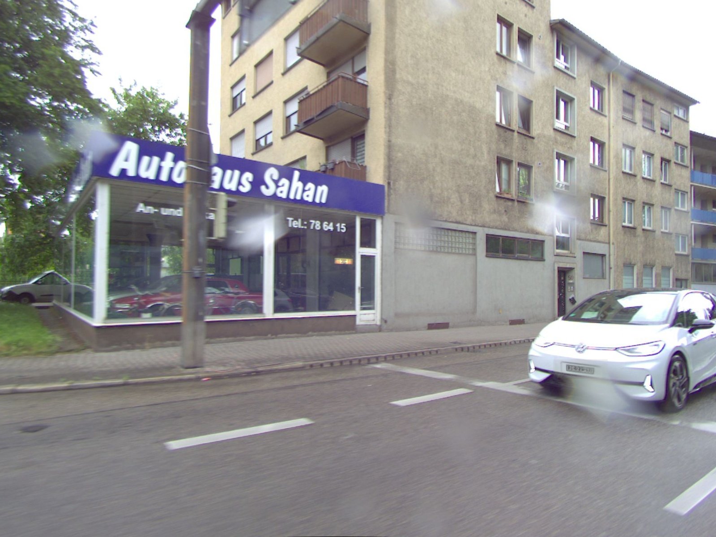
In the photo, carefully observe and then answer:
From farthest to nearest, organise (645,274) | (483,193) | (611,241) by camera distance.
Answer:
(645,274) > (611,241) > (483,193)

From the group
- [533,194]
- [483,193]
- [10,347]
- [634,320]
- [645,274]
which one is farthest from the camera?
[645,274]

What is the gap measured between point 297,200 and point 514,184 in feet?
35.0

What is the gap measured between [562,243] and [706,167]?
24805 mm

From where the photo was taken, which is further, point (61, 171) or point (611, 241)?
point (611, 241)

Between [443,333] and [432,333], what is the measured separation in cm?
36

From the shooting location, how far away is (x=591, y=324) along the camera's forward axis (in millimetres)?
6263

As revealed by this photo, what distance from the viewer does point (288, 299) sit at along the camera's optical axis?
1765cm

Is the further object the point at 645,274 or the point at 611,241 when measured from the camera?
the point at 645,274

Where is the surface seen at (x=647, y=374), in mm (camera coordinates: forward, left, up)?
(5464, -3485, -1236)

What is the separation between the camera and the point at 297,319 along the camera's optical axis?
1200 centimetres

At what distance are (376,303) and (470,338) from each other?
9.84 feet

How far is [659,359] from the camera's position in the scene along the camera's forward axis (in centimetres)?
554

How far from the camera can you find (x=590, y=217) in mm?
23165

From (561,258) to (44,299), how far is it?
2481 cm

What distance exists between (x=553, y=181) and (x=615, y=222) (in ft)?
21.7

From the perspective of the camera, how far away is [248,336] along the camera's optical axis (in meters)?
11.1

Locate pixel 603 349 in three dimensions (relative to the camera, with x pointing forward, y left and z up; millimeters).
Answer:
(5800, -3154, -1007)

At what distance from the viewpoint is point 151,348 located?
951 cm

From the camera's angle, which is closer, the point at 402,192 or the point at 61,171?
the point at 402,192

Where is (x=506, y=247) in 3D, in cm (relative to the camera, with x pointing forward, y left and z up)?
(2126, -702, 98)

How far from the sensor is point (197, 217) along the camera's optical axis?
8.01m

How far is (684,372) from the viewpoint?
6.02m
